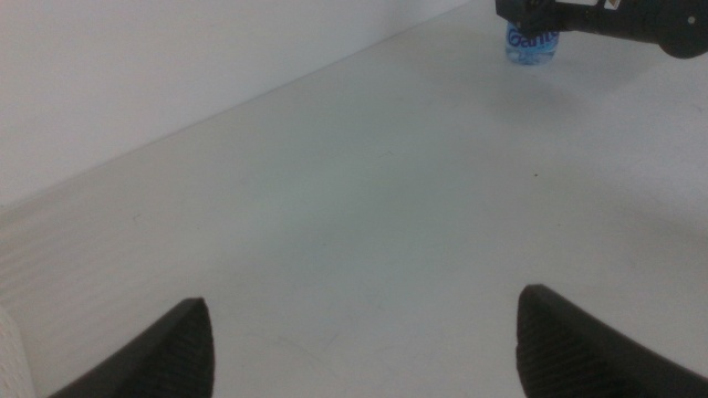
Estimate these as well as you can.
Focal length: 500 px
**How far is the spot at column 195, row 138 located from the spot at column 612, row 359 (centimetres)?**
62.2 cm

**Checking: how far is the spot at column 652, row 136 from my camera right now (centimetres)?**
52.4 cm

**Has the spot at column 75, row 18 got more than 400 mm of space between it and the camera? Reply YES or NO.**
YES

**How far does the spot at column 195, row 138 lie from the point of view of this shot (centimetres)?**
64.5 cm

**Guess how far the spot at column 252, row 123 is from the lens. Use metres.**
0.653 m

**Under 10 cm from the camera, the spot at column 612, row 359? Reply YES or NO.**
YES

